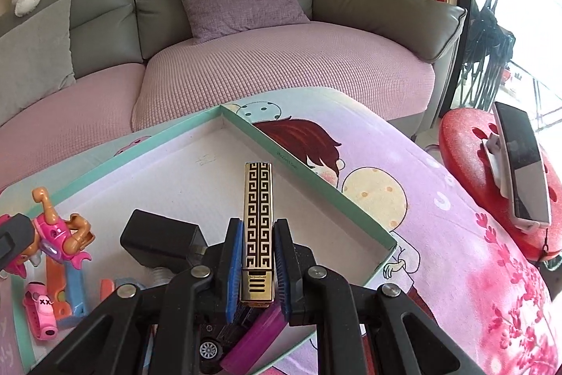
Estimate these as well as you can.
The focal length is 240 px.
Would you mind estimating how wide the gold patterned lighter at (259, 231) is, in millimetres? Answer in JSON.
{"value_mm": 13}
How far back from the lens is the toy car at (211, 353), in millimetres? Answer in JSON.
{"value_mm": 94}
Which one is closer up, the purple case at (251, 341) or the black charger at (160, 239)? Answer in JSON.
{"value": "purple case"}
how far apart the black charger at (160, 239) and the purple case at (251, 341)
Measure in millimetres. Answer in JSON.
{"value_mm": 83}
